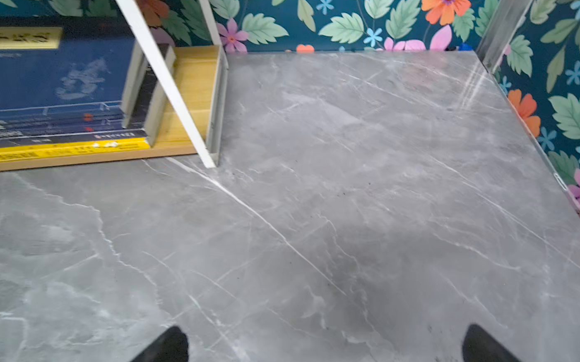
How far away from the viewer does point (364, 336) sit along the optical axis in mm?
234

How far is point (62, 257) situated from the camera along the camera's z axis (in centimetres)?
30.3

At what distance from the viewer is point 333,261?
274 mm

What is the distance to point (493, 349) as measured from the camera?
7.5 cm

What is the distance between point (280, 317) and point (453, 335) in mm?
149

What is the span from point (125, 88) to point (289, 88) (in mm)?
214

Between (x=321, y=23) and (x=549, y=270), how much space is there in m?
0.457

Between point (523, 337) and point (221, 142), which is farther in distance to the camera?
point (221, 142)

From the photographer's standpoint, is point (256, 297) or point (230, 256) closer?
point (256, 297)

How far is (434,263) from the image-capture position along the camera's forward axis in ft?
0.861

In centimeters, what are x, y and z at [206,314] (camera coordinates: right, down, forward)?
(-7.2, 11.1, 25.8)

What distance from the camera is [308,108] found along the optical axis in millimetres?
403

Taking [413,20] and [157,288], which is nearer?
[157,288]

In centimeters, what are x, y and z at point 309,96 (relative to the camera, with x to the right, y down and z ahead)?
(3.2, -11.9, 41.8)

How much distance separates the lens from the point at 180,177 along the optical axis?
0.348 meters

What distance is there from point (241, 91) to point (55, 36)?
0.684ft

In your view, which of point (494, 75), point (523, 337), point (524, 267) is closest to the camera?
point (523, 337)

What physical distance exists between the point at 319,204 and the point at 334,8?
1.096ft

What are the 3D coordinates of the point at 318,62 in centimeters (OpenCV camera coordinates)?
(5.2, -18.7, 46.6)

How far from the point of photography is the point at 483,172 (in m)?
0.316

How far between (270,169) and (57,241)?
8.96 inches

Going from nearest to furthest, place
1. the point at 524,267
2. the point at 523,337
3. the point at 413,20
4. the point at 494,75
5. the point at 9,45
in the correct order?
1. the point at 523,337
2. the point at 524,267
3. the point at 9,45
4. the point at 413,20
5. the point at 494,75

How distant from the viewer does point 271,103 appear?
0.413 meters
